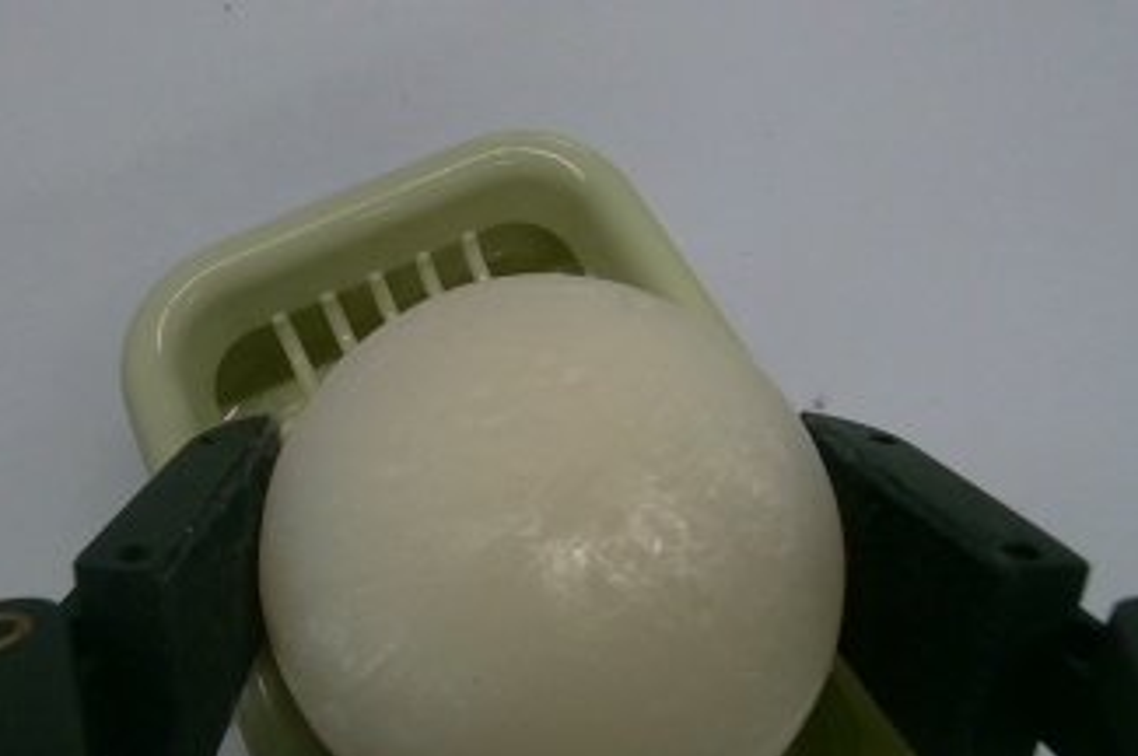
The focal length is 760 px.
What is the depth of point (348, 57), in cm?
17.0
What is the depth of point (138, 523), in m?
0.072
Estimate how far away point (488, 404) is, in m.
0.076
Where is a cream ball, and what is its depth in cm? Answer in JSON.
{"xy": [554, 565], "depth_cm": 7.0}
